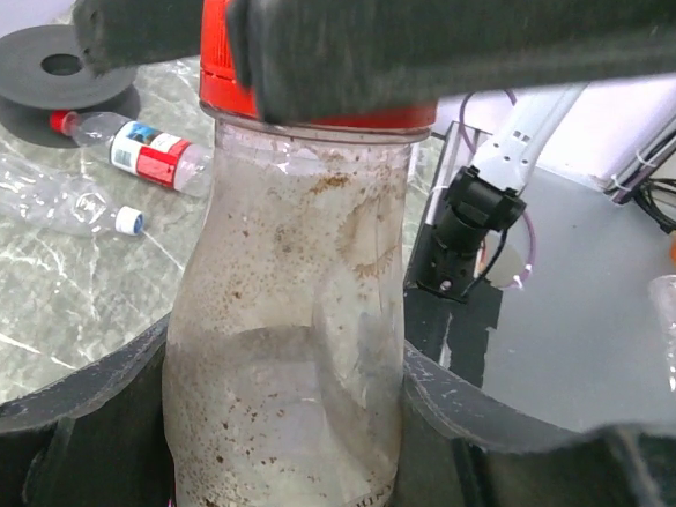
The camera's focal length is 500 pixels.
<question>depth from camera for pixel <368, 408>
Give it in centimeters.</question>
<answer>about 9.5 centimeters</answer>
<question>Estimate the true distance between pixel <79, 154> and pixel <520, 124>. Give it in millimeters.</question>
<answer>about 559 millimeters</answer>
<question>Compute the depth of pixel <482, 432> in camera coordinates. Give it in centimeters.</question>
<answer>about 6.6 centimeters</answer>
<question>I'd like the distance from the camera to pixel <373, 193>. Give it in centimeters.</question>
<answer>about 9.0 centimeters</answer>
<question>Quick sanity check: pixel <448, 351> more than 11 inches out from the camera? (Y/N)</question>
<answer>Y</answer>
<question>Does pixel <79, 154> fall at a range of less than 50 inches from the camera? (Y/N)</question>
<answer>Y</answer>
